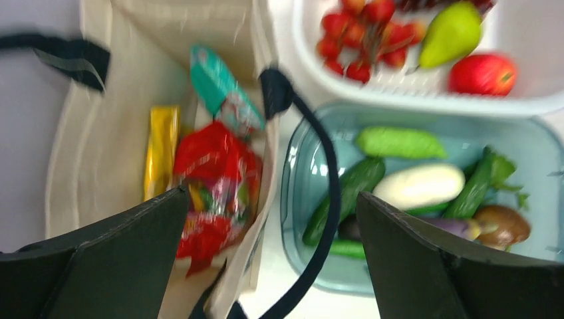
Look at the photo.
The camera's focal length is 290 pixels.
If you removed whichever of the yellow packet at x=161, y=149 or the green pear at x=453, y=33 is further left in the image, which would remain?
The green pear.
If the tote at x=86, y=166 were moved to the other side of the teal packet at x=219, y=90, which way would it travel in the picture, left or right?
Right.
If the tote at x=86, y=166 rolls and bumps the teal packet at x=219, y=90, does the teal packet at x=219, y=90 get pushed left or right as the camera sees it?
Right.
After a horizontal mirror of the image, is the green pear at x=453, y=33 found to the right or left of the red packet at x=216, y=169?
Left.
